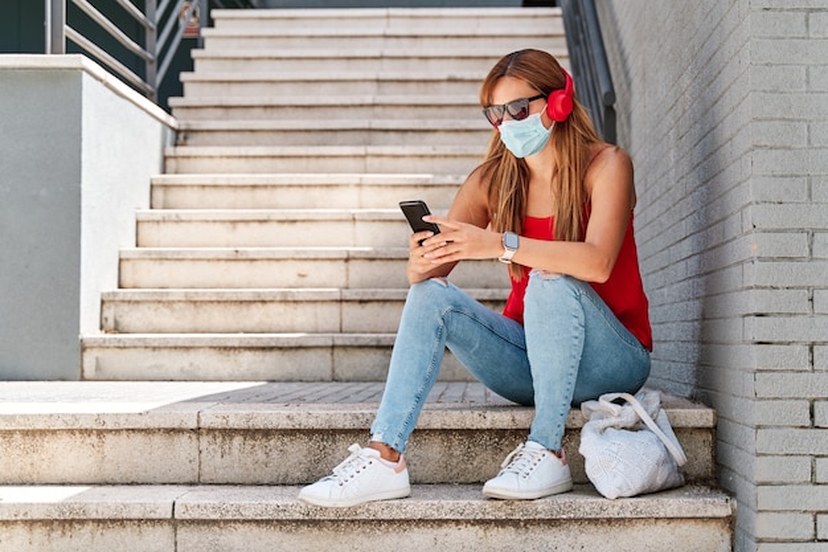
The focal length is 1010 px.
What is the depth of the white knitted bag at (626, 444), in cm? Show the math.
Edges: (641, 389), (641, 494)
Real span ≈ 23.4 cm
Span in pixels = 494 - 389 = 105 px
Depth = focal length * real span / span in pixels = 1010 * 23.4 / 105 = 225.1 cm
